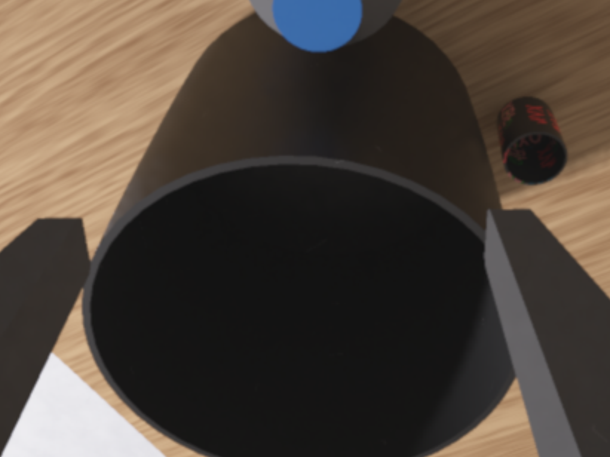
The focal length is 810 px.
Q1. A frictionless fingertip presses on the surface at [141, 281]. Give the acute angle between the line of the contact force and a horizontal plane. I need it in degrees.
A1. 2

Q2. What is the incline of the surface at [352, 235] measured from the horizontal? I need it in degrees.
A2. 0

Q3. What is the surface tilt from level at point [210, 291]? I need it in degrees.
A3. 87

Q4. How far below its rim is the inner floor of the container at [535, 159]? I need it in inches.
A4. 1.3

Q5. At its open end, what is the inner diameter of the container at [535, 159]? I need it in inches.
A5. 1.2

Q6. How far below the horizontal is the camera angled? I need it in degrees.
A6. 52

